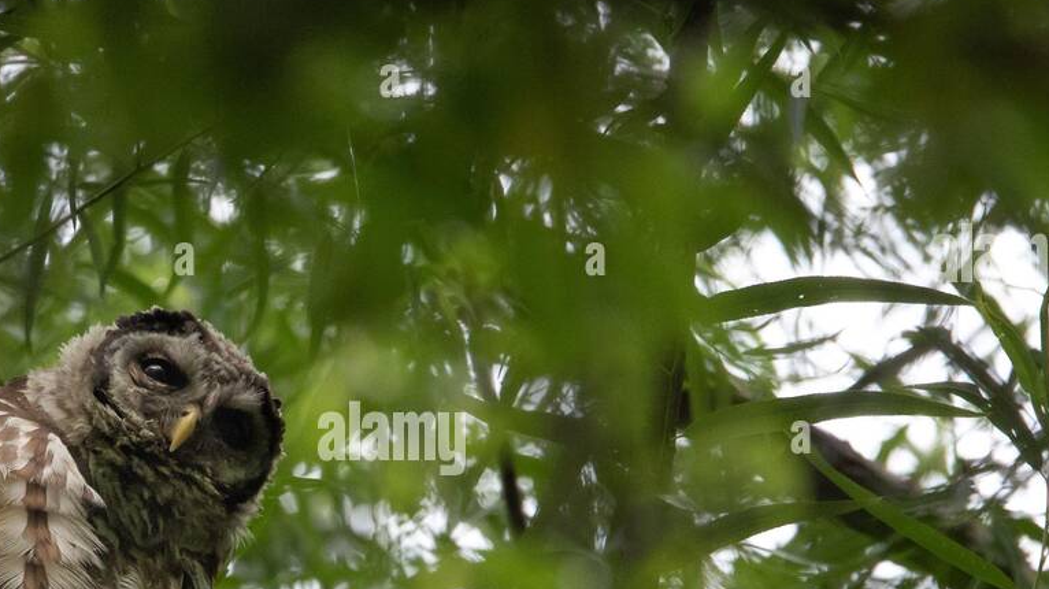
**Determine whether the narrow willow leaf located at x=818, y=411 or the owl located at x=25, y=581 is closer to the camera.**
the narrow willow leaf

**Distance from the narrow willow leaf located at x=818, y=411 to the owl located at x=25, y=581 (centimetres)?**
43.9 centimetres

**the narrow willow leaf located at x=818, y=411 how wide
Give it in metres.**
0.010 metres

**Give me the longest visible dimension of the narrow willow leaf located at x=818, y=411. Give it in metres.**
0.115 metres

